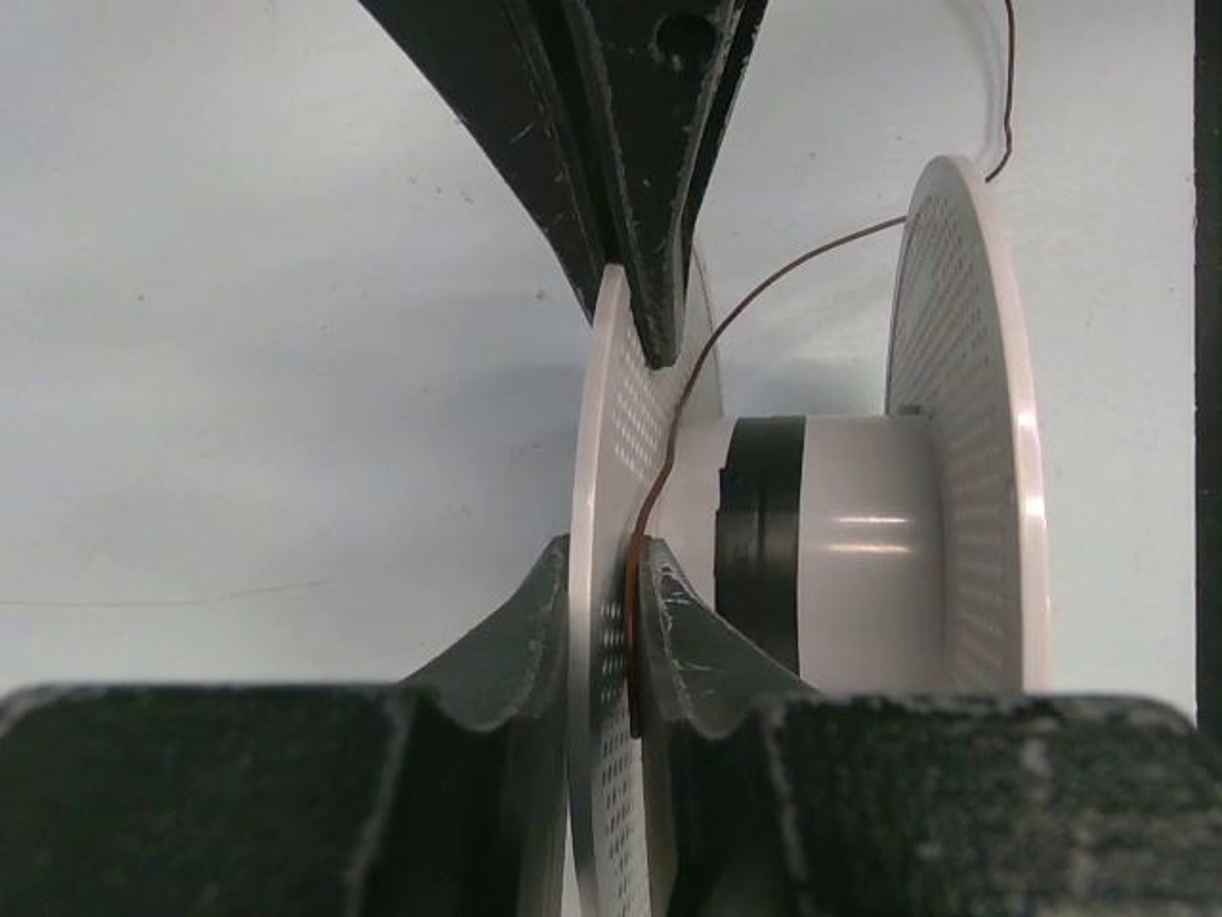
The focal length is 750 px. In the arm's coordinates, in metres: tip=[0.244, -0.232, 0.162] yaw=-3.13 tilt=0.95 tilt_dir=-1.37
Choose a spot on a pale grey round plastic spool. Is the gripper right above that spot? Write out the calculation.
Pale grey round plastic spool: at (923, 554)
Going straight down, the gripper lands at: (704, 517)
Error right in the image: about 0.063 m
Error up in the image: about -0.003 m
Image right, in the arm's axes = (cos(yaw), sin(yaw)) = (cos(-3.13), sin(-3.13)) = (-1.000, -0.012)
Image up, in the arm's axes = (-sin(yaw), cos(yaw)) = (0.012, -1.000)
Move = error right * image right + error up * image up = 0.063 * (-1.000, -0.012) + (-0.003) * (0.012, -1.000) = (-0.063, 0.002) m
Target = tip + move = (0.244, -0.232) + (-0.063, 0.002) = (0.181, -0.230) m
Distance to move = sqrt((-0.063)^2 + 0.002^2) = 0.063 m
Lined up (within 0.02 m)? 0.063 >= 0.02, so no
